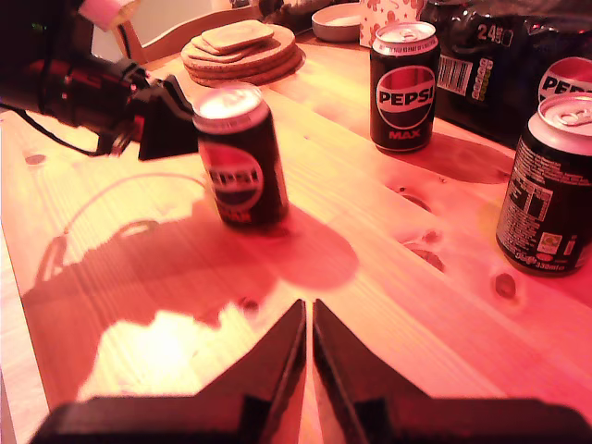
1. Work out how far the point at (504,87) is from the camera's viewpoint.
roughly 40.4cm
2. Estimate how far from the lens the point at (344,413) is.
roughly 8.0cm
3. the depth at the point at (237,15)?
roughly 81.6cm
